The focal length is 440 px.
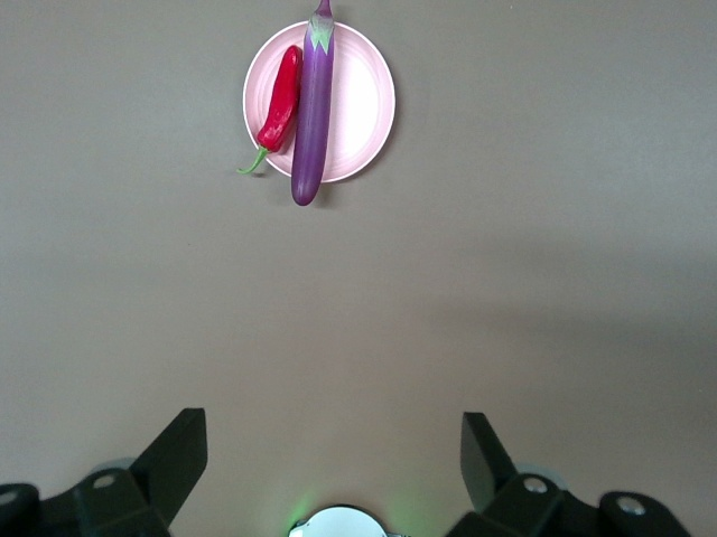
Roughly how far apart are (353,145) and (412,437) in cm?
44.3

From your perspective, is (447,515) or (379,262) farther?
(447,515)

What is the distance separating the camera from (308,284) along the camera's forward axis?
633 millimetres

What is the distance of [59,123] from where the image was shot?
0.62m

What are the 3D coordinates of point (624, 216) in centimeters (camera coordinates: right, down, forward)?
(34.6, -7.5, 56.7)

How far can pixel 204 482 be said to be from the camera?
727 mm

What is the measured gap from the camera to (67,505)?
0.10 m

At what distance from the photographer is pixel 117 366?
695mm

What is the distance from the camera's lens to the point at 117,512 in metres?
0.09

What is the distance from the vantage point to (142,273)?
0.66m

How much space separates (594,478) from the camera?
649 mm

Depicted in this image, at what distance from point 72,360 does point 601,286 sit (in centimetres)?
81.6

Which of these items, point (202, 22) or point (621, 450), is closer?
point (202, 22)

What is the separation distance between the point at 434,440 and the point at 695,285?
0.42 meters

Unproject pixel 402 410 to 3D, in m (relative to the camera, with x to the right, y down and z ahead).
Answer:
(0.062, 0.208, 0.659)

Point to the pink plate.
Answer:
(361, 103)

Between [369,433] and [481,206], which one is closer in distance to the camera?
[481,206]

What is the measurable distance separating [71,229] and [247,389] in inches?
14.24
